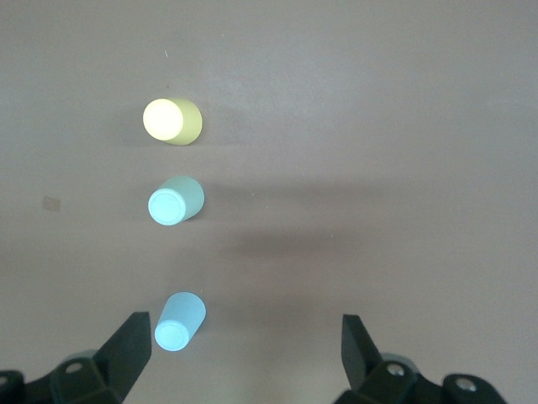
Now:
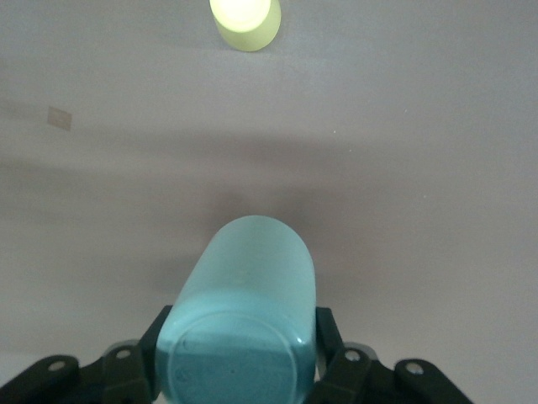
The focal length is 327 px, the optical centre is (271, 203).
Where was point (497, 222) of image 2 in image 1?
[394, 250]
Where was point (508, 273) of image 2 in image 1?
[414, 292]
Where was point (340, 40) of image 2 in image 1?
[246, 131]
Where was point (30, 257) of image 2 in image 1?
[30, 313]
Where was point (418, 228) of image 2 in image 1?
[332, 261]
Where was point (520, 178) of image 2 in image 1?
[402, 215]
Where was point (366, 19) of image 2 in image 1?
[262, 116]
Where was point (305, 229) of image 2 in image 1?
[243, 270]
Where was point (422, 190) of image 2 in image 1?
[328, 231]
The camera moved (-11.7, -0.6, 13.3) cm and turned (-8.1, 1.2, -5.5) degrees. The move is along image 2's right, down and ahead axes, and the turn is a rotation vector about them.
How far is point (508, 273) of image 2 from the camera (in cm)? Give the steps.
Same point in image 1: (414, 292)
Lens distortion: small
Corrected for the turn = (414, 292) rotated by (8.1, -1.2, 5.5) degrees = (395, 256)
Shift in x = 395 - 508 = -113 px
Pixels from centre = 395 - 271 = 124 px
Depth = (focal length * move right - pixels from centre * move ahead) / shift = (327 * (-11.7) - 124 * 13.3) / (-113) = (-3825.9 - 1649.2) / (-113) = -5475.1 / (-113) = 48.5 cm
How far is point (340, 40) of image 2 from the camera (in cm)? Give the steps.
Same point in image 1: (246, 131)
Lens distortion: small
Corrected for the turn = (246, 131) rotated by (8.1, -1.2, 5.5) degrees = (247, 78)
Shift in x = 247 - 340 = -93 px
Pixels from centre = 247 - 271 = -24 px
Depth = (focal length * move right - pixels from centre * move ahead) / shift = (327 * (-11.7) - (-24) * 13.3) / (-93) = (-3825.9 - (-319.2)) / (-93) = -3506.7 / (-93) = 37.7 cm
